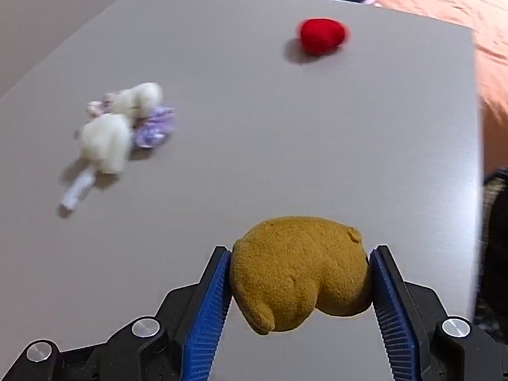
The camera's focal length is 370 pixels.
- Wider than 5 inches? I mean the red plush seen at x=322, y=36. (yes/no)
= no
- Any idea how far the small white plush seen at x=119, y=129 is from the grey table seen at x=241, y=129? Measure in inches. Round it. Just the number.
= 4
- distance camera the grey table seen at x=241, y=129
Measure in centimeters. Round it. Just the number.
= 27
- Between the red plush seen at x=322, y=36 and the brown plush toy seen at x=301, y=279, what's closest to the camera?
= brown plush toy
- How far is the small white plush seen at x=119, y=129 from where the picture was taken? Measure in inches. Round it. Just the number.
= 9
